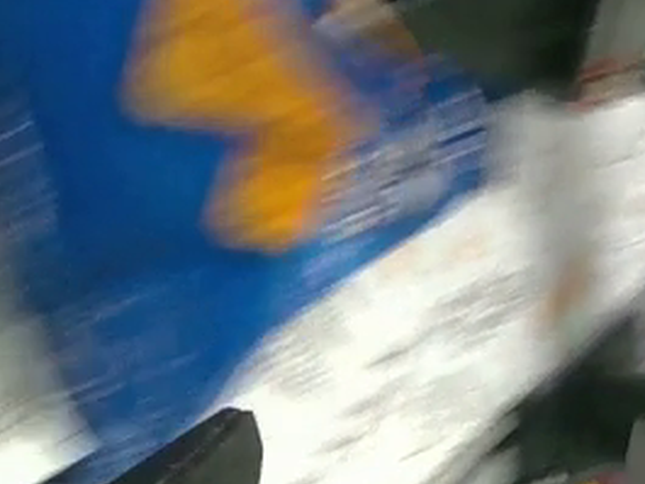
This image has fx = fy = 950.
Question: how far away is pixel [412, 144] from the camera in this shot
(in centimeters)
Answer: 39

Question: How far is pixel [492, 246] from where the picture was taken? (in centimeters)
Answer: 47

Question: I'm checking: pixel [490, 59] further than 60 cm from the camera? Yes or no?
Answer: no

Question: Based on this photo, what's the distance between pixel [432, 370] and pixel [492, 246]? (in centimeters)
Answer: 8

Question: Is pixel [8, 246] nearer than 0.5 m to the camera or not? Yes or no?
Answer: yes

